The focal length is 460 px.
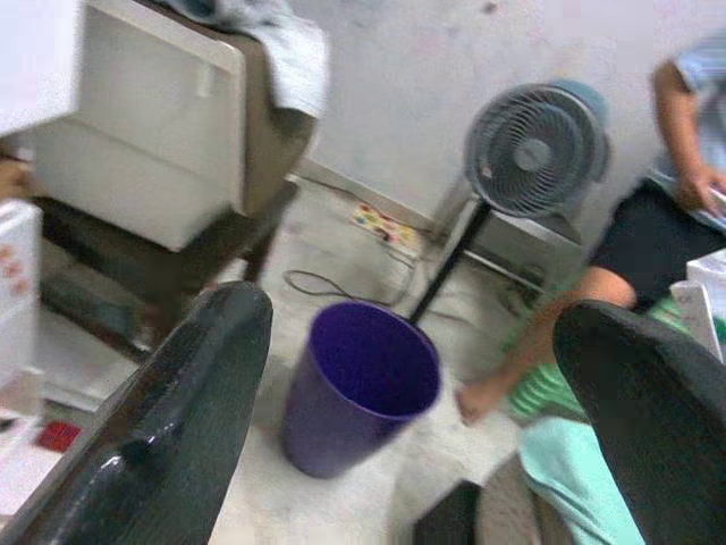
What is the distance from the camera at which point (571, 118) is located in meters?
0.902

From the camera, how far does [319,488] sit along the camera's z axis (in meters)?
0.957

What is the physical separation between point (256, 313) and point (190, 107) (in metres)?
0.493

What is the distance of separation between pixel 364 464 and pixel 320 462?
0.556 ft

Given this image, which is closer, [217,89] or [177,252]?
[217,89]

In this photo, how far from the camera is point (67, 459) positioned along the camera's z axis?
0.178ft

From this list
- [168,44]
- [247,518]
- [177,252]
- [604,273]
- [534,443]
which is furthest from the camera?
[604,273]

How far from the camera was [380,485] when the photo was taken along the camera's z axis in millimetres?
1021

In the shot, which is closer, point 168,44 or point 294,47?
point 168,44

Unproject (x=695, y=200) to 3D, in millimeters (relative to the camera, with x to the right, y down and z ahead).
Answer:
(769, -165, 1076)

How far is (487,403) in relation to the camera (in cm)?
130.2

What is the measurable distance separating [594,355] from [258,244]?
0.960 m

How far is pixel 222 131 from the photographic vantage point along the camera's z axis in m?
0.518

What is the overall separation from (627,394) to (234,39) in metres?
0.516

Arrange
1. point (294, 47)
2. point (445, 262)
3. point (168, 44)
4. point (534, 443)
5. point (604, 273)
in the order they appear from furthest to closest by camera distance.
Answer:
point (445, 262) > point (604, 273) > point (534, 443) > point (294, 47) > point (168, 44)

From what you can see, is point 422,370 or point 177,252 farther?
point 422,370

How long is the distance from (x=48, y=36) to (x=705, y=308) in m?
0.548

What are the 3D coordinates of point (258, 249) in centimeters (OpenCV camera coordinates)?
(-23.4, -4.9, 101.4)

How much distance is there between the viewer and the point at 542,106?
0.906 m

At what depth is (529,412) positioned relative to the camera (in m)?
1.393

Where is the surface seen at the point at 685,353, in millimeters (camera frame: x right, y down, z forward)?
(49, 13, 71)

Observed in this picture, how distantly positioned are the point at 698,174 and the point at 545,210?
0.435 meters

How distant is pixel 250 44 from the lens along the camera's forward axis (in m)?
0.492
